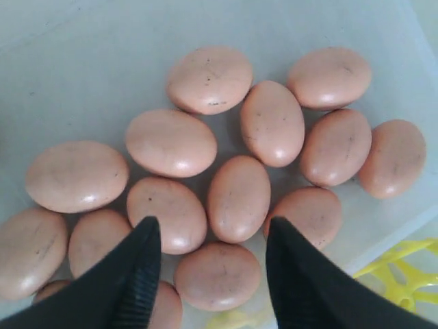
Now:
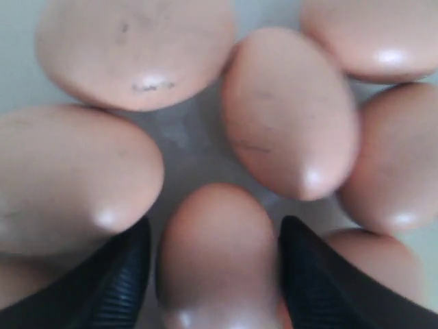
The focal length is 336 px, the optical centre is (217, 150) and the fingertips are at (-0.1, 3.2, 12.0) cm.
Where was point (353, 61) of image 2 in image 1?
[309, 100]
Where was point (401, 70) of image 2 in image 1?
[332, 104]
